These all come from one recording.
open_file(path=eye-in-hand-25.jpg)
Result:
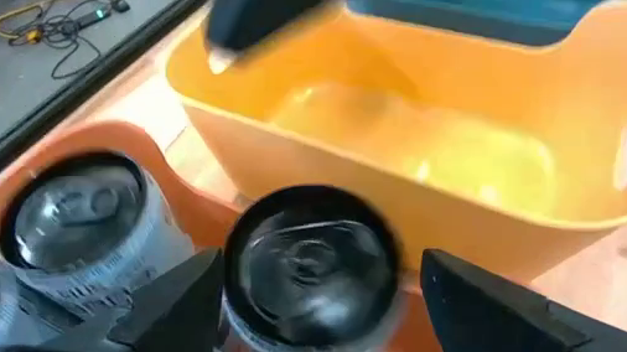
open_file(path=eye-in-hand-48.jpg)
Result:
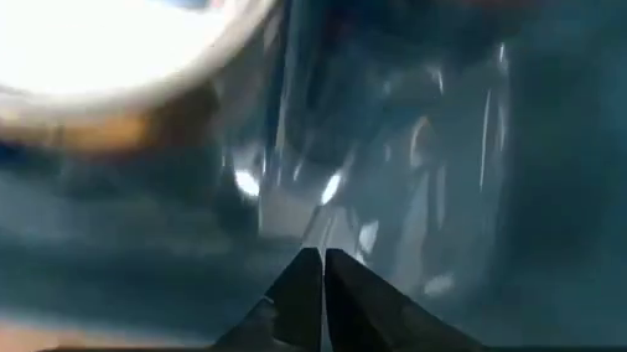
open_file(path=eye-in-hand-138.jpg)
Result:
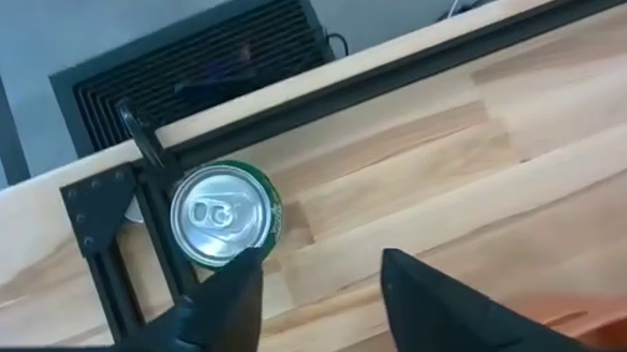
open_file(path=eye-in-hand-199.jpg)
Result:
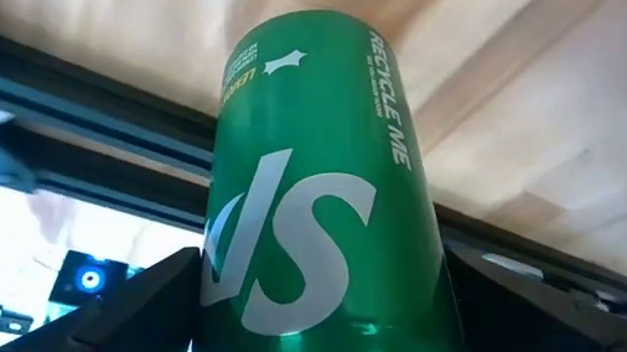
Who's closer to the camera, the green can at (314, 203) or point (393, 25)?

The green can at (314, 203), by the look of it.

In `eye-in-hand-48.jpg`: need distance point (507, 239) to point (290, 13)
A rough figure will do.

My estimate is 14 cm.

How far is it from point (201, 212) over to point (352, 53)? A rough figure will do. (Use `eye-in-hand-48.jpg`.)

Around 10 cm.

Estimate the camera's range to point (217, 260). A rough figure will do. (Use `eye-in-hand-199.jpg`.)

Its depth is about 9 cm.

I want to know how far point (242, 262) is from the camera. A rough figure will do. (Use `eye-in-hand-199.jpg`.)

Roughly 8 cm from the viewpoint.

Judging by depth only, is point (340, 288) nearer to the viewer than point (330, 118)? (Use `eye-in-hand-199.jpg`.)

yep

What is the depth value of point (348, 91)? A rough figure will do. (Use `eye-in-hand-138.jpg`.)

Estimated at 33 cm.

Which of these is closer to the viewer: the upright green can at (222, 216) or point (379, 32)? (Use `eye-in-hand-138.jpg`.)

That would be the upright green can at (222, 216).

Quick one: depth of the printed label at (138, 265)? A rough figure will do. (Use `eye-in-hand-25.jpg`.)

14 cm, roughly.

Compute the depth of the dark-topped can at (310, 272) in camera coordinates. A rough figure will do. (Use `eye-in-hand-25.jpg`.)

Looks like 12 cm.

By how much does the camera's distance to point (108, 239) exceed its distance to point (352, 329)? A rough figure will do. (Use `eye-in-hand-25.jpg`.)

Point (108, 239) is 2 cm farther back.

